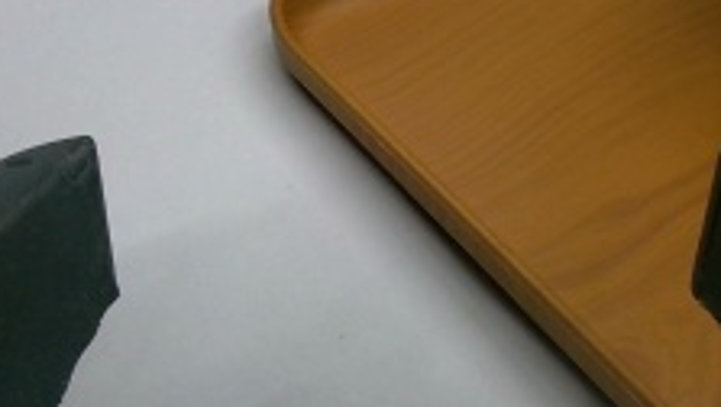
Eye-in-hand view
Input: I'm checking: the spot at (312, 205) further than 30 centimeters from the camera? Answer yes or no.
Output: no
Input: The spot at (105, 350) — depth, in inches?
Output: 5.0 inches
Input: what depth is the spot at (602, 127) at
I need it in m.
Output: 0.188 meters
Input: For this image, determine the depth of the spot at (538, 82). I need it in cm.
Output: 19.7 centimeters
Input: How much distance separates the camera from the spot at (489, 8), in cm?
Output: 21.9 centimeters
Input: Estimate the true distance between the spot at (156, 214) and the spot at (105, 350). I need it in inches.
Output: 1.3 inches
